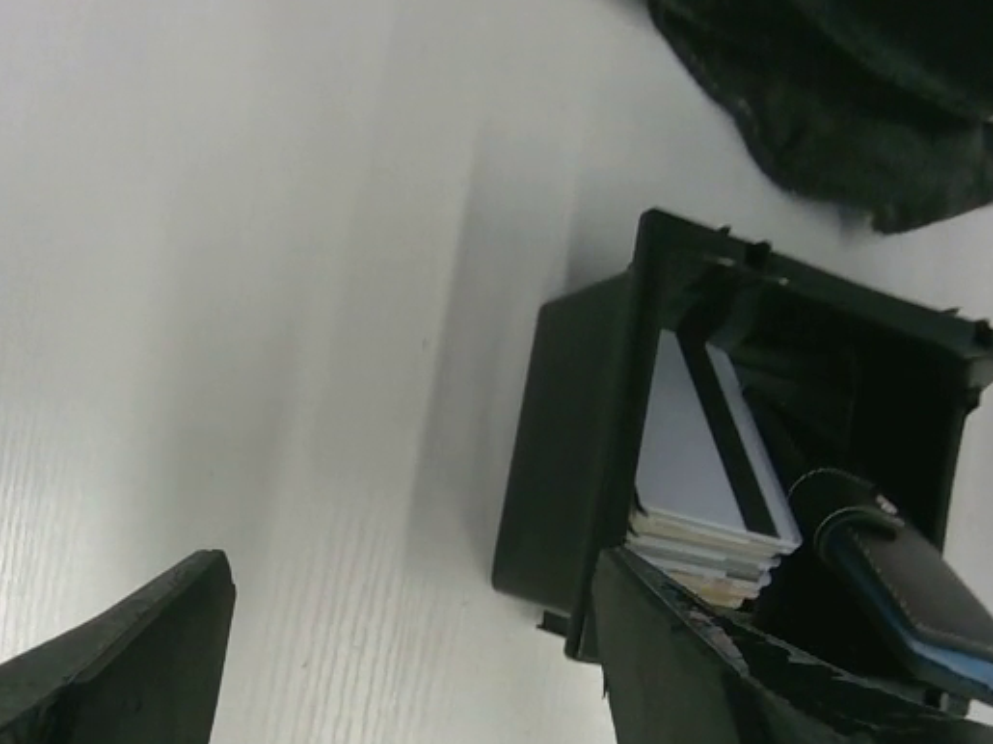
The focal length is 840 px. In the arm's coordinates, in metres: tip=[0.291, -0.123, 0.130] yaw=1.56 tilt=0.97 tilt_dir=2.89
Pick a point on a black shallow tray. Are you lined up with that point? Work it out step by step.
Black shallow tray: pixel (934, 353)
Spot straight below the gripper: (289, 541)
Offset right in the image: about 0.191 m
Offset up in the image: about 0.057 m
Image right, in the arm's axes = (cos(yaw), sin(yaw)) = (cos(1.56), sin(1.56)) = (0.011, 1.000)
Image up, in the arm's axes = (-sin(yaw), cos(yaw)) = (-1.000, 0.011)
Move = offset right * image right + offset up * image up = 0.191 * (0.011, 1.000) + 0.057 * (-1.000, 0.011) = (-0.055, 0.192) m
Goal = tip + move = (0.291, -0.123) + (-0.055, 0.192) = (0.236, 0.069) m
Length of the move = sqrt((-0.055)^2 + 0.192^2) = 0.200 m
Lined up (within 0.02 m)? 0.200 >= 0.02, so no
